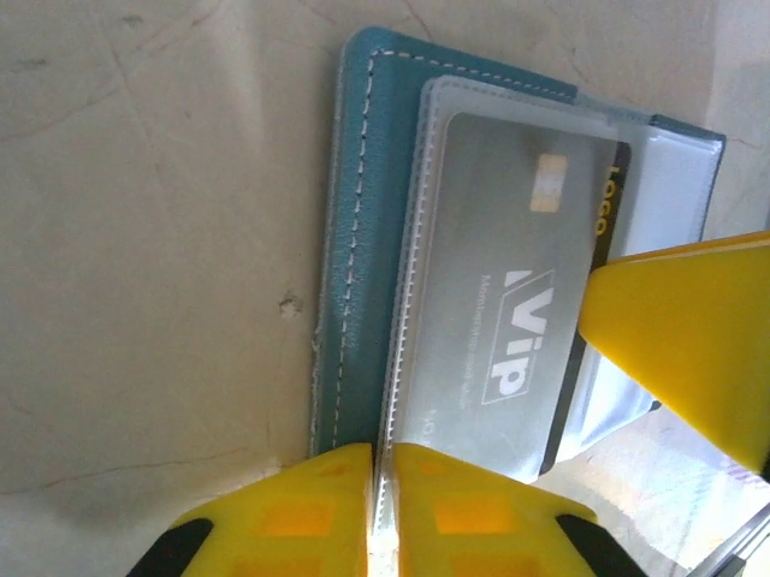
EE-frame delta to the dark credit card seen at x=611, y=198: 5.4 centimeters right; 4.3 centimeters up; 4.1 centimeters forward
